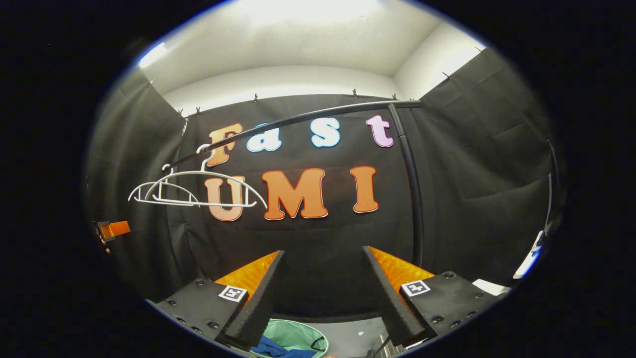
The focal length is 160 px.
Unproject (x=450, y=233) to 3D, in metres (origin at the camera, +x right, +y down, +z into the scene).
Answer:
(0.991, 0.437, 0.836)

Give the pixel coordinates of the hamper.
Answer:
[303,335]

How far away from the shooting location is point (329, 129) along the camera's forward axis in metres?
1.06

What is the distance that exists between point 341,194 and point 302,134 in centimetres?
52.2

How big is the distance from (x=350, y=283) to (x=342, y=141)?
3.604ft

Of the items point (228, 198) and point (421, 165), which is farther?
point (421, 165)

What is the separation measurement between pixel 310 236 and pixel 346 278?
0.42 metres

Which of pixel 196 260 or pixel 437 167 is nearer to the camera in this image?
pixel 196 260

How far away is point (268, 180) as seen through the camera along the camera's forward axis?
926 millimetres

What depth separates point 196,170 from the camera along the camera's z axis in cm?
82.5

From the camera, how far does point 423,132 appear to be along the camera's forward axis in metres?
1.13

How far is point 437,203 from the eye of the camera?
0.99 metres

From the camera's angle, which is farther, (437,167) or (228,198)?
(437,167)

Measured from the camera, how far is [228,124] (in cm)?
100.4

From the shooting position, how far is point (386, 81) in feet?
6.97

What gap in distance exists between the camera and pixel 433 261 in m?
0.87

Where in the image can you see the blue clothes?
(271, 348)

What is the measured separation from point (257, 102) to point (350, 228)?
50.83 inches

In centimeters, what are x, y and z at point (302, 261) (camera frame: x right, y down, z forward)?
(-10.2, 54.1, 85.4)
